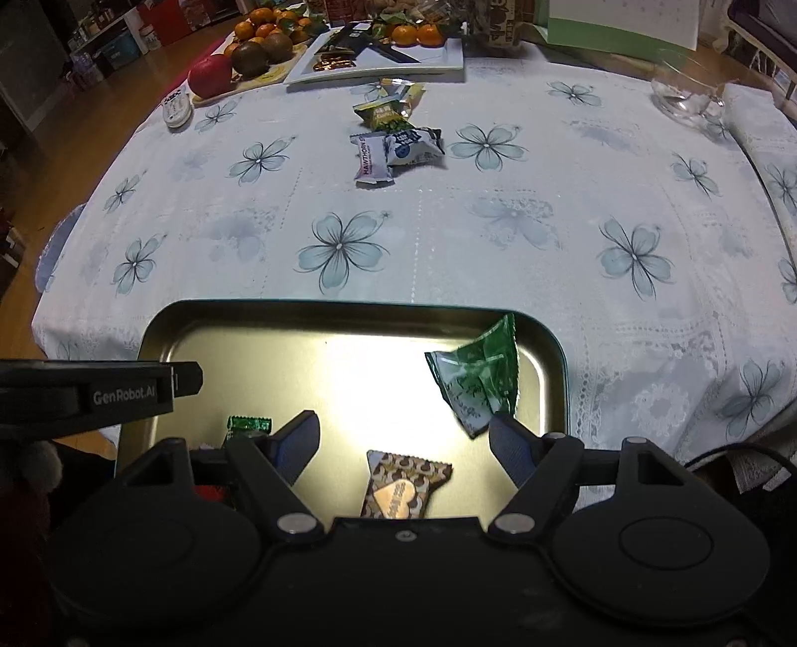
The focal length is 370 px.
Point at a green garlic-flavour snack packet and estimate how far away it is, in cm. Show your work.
Pixel: (477, 376)
Endpoints: (444, 398), (517, 363)
Apparent size = sqrt((517 - 444)^2 + (398 - 363)^2) = 81 px
True size: about 4.9 cm
Depth = focal length * true size / apparent size = 370 * 4.9 / 81 = 22.4 cm
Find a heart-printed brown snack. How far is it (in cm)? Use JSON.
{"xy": [402, 484], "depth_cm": 20.0}
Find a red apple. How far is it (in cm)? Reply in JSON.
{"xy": [211, 75], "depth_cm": 41.8}
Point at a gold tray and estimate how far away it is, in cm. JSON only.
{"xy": [349, 362], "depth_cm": 25.3}
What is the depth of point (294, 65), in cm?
47.4
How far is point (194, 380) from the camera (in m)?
0.165
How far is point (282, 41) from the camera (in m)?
0.463
